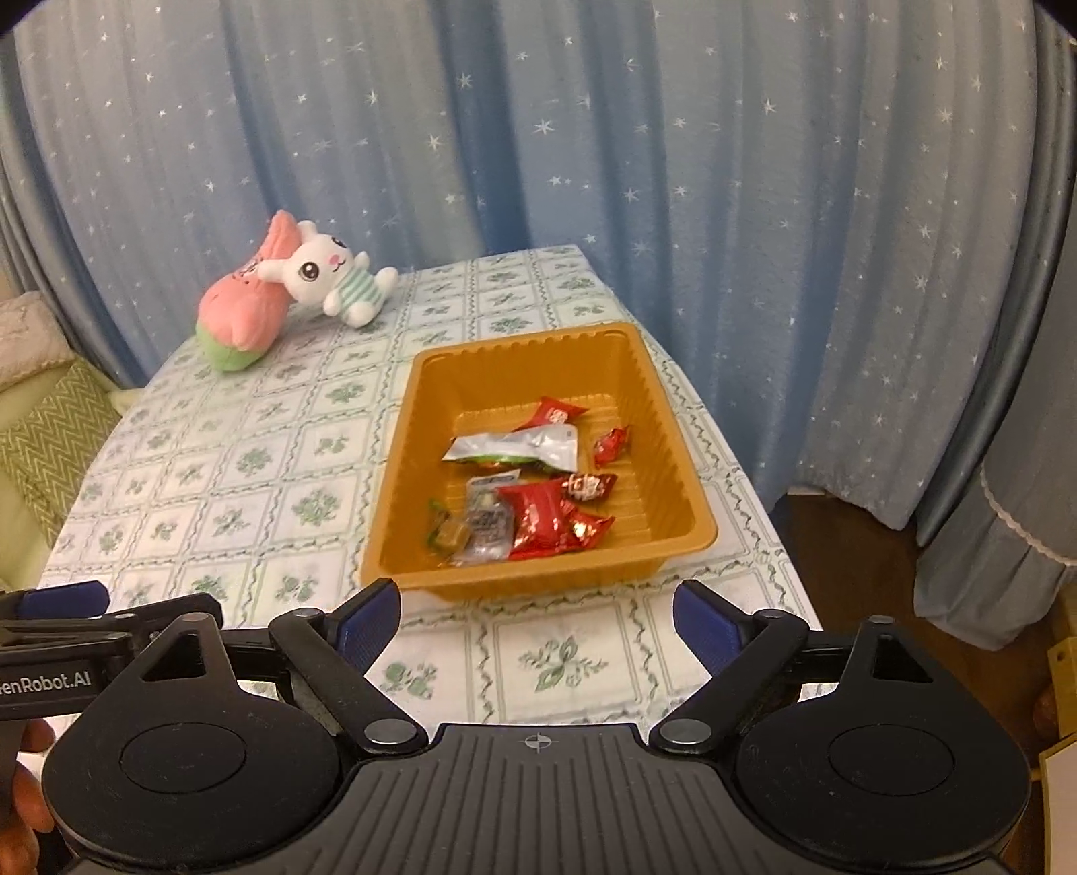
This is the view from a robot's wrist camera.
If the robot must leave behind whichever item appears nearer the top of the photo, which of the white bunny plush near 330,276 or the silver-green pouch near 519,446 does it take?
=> The silver-green pouch.
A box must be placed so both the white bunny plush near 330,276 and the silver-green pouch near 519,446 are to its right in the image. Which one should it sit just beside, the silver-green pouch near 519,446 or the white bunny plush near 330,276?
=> The white bunny plush.
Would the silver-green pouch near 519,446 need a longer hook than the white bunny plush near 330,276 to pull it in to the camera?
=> No.
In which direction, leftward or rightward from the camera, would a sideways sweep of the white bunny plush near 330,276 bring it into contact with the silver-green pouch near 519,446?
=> Rightward.
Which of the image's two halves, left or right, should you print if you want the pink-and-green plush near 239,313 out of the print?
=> Right.
